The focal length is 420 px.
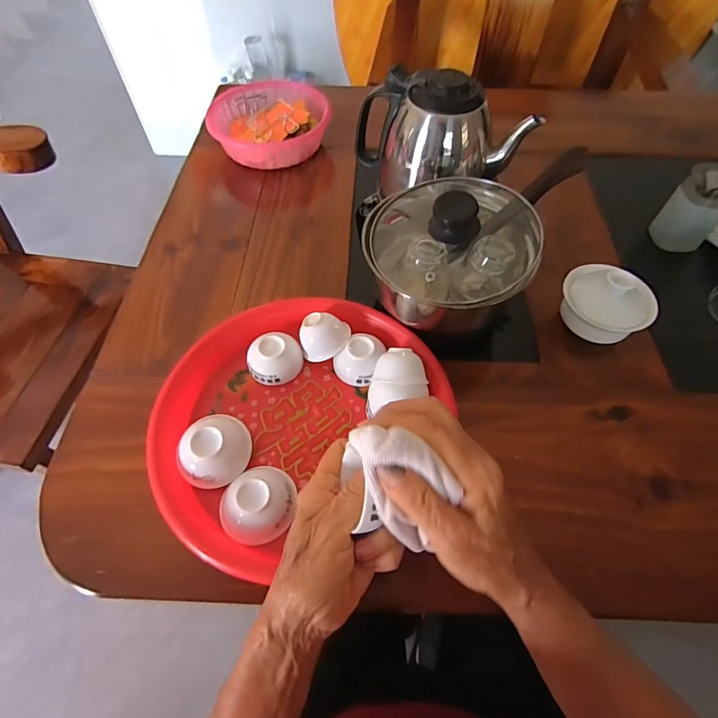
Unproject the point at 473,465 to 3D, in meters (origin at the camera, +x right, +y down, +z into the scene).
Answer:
(0.063, 0.058, 0.230)

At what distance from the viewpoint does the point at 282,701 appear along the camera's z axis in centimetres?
25.2

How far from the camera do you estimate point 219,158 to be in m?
0.602

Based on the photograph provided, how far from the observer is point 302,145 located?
58.0 cm

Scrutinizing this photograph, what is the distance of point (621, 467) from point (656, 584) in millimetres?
90

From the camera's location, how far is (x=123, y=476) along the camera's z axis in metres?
0.350

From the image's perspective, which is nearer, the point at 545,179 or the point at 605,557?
the point at 605,557

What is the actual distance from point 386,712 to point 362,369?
1.053ft

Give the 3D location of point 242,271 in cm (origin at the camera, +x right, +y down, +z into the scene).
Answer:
(-13.6, -10.3, 49.2)

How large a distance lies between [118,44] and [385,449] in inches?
79.89

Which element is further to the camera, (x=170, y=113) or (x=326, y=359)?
(x=170, y=113)

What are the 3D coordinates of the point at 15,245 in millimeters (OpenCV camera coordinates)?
(-796, -264, 977)

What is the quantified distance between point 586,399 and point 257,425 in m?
0.311

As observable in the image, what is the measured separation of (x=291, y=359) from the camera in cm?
40.6

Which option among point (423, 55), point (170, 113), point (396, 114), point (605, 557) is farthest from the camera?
point (170, 113)

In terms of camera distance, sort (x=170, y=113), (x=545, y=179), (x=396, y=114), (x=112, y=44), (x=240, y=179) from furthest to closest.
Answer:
(x=170, y=113) > (x=112, y=44) > (x=240, y=179) > (x=396, y=114) > (x=545, y=179)

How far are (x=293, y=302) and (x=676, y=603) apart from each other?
40.3 centimetres

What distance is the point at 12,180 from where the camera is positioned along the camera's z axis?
1517 millimetres

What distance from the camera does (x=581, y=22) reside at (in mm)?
1274

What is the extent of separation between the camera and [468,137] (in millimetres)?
457

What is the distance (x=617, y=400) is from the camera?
1.319ft

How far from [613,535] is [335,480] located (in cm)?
23.6

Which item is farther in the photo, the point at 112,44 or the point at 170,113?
the point at 170,113
